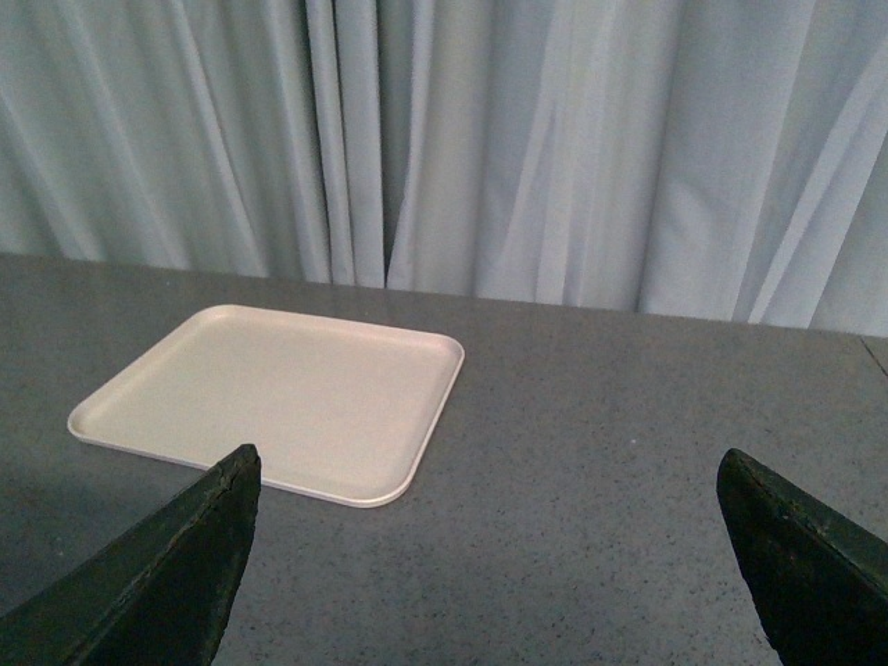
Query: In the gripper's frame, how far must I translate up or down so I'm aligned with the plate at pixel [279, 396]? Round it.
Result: Down by 23 centimeters
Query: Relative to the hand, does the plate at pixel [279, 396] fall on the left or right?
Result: Left
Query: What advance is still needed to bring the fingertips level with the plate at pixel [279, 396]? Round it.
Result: 34 centimeters
